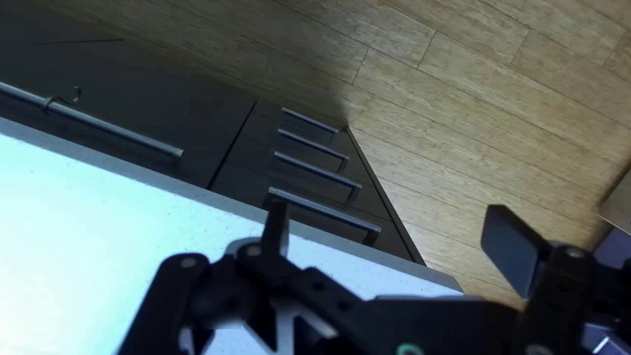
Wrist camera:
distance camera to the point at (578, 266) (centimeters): 11
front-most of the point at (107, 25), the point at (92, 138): point at (92, 138)
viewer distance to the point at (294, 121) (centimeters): 107
